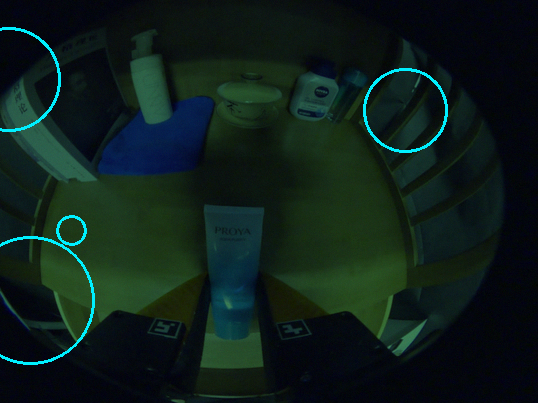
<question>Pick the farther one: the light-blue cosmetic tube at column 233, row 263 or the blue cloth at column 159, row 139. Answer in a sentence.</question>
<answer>Comparing the blue cloth at column 159, row 139 and the light-blue cosmetic tube at column 233, row 263, the more distant object is the blue cloth.</answer>
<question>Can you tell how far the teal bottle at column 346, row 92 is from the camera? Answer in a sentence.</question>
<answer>The camera sees the teal bottle at column 346, row 92 at a depth of 22.4 cm.</answer>
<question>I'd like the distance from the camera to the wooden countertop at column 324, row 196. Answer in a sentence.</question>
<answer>Seen from the camera, the wooden countertop at column 324, row 196 lies at a depth of 21.8 cm.</answer>
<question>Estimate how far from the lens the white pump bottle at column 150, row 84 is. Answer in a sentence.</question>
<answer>From the lens, the white pump bottle at column 150, row 84 is about 13.8 cm away.</answer>
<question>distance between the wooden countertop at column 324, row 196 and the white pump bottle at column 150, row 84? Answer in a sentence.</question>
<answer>The wooden countertop at column 324, row 196 and the white pump bottle at column 150, row 84 are 27.6 cm apart.</answer>
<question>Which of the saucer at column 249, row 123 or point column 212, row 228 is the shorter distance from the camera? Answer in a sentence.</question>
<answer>Between point column 212, row 228 and the saucer at column 249, row 123, the nearer to the camera turns out to be point column 212, row 228.</answer>
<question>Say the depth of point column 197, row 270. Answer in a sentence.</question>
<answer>Relative to the camera, point column 197, row 270 sits at a depth of 15.0 cm.</answer>
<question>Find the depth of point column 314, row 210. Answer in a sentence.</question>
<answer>From the viewpoint of this photo, point column 314, row 210 is 20.5 cm away.</answer>
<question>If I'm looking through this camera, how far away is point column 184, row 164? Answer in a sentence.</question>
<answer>The estimated depth of point column 184, row 164 from the camera is 18.8 cm.</answer>
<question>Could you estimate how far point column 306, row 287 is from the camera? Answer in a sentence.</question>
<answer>In this image, the depth of point column 306, row 287 is roughly 16.4 cm.</answer>
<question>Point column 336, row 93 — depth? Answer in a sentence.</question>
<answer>The image puts point column 336, row 93 at a depth of 21.5 cm.</answer>
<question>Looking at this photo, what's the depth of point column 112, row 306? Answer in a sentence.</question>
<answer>In this image, the depth of point column 112, row 306 is roughly 10.2 cm.</answer>
